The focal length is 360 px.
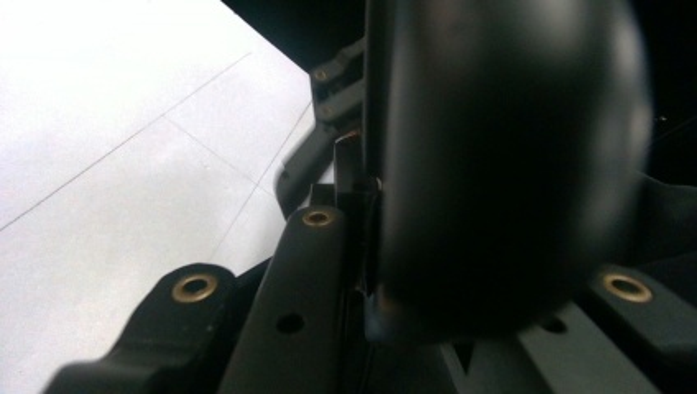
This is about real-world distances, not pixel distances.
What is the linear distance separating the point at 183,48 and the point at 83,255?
0.241 meters

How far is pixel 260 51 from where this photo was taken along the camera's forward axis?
0.453m

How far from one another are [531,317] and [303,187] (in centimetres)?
10.9

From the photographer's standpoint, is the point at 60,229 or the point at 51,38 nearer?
the point at 60,229

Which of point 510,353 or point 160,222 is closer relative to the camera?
point 510,353

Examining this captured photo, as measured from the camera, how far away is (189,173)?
26.7cm

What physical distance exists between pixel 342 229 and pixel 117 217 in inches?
7.60

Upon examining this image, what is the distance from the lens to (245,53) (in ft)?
1.392

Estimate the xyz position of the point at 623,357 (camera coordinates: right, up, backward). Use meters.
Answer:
(0.038, -0.022, -0.048)

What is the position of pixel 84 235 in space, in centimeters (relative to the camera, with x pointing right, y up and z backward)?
(-14.6, -2.1, -19.5)

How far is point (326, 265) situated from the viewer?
6.5 cm

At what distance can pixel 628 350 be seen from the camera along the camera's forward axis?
5.4 cm

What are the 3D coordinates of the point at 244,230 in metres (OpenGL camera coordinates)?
(-0.079, -0.025, -0.270)

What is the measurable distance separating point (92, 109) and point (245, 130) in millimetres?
124

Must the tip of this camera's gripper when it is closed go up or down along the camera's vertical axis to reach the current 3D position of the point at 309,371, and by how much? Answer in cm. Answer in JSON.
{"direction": "down", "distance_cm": 2.7}

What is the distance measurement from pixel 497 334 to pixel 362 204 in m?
0.043

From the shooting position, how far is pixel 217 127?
0.318 m

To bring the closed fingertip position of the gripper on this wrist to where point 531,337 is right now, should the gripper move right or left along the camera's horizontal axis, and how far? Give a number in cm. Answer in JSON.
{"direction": "right", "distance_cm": 2.2}

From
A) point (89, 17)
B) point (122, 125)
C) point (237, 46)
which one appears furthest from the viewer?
point (237, 46)

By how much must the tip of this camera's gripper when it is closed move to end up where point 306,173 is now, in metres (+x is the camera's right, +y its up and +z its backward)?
(-0.022, 0.005, -0.043)

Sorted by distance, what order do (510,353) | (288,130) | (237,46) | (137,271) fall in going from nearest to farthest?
(510,353) < (137,271) < (288,130) < (237,46)

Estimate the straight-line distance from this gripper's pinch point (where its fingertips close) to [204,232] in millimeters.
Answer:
175

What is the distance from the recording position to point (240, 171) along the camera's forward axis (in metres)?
0.304

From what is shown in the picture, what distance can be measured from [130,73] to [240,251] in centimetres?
17.4

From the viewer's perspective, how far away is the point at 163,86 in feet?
0.991

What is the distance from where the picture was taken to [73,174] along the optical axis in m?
0.209

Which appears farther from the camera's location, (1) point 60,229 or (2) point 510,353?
(1) point 60,229
